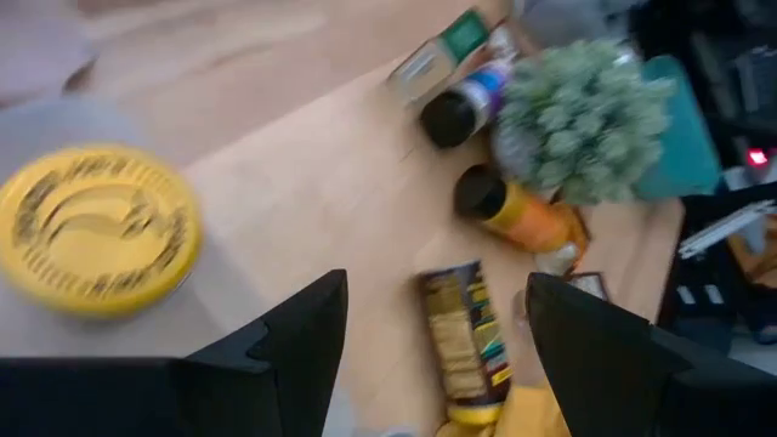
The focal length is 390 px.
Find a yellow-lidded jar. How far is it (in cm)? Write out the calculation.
Position in the image: (101, 226)
Edge pixels: (100, 143), (100, 316)
Apparent size = 316 - 143 = 173 px
True size ~ 5.0 cm
Distance from the camera = focal length * true size / apparent size = 390 * 5.0 / 173 = 11.3 cm
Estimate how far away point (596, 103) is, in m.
0.30
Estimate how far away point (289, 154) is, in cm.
27.2
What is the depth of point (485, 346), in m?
0.27
